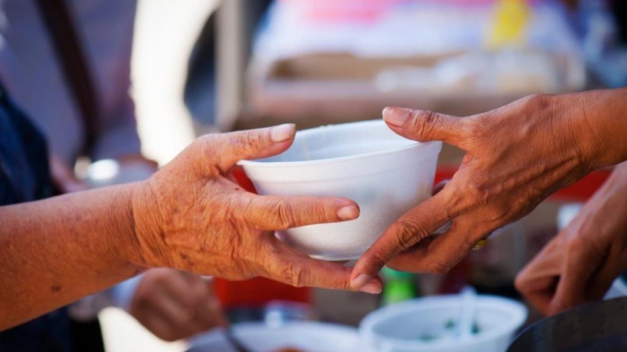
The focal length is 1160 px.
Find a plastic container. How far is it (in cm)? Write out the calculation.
Position in the image: (348, 176)
Opposite edges: (259, 193), (434, 166)
Apparent span = sqrt((434 - 259)^2 + (193 - 166)^2) = 177 px
Actual span: about 11.4 cm
Distance from the camera = focal length * actual span / apparent span = 1160 * 11.4 / 177 = 74.7 cm
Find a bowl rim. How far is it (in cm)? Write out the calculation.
Position in the image: (337, 158)
Opposite edges: (237, 164), (440, 141)
Apparent span = sqrt((440 - 237)^2 + (164 - 141)^2) = 204 px
Actual span: about 12.8 cm
Distance from the camera = focal length * actual span / apparent span = 1160 * 12.8 / 204 = 72.8 cm
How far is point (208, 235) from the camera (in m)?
0.773
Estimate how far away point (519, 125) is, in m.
0.742
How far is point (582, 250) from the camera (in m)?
0.846
